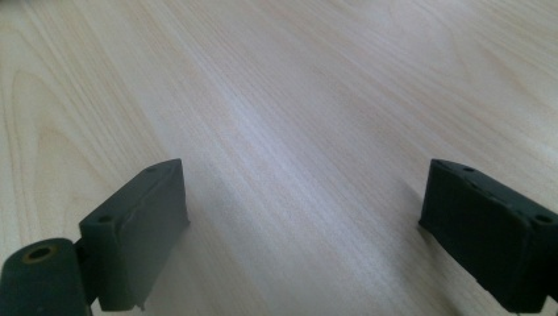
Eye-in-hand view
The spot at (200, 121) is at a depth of 12.2cm.
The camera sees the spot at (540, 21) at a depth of 15.0cm.
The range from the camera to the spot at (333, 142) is 11.6cm.
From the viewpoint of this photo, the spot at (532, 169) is 10.9cm away.
